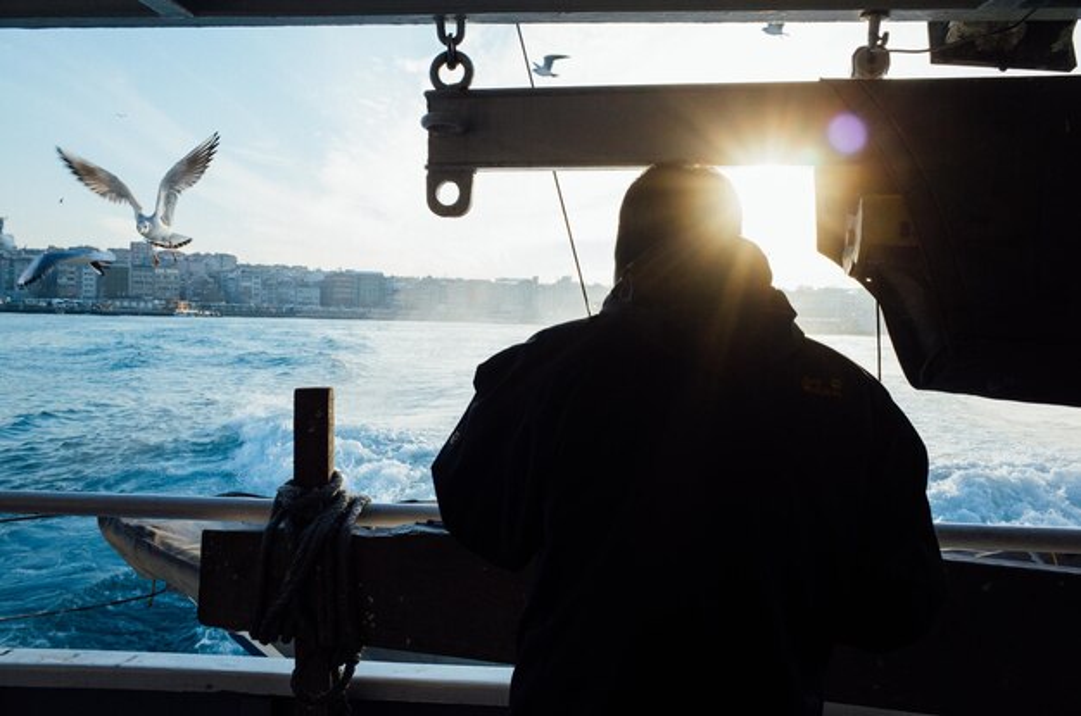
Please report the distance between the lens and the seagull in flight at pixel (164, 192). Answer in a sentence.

From the viewpoint of this photo, the seagull in flight at pixel (164, 192) is 170.5 in away.

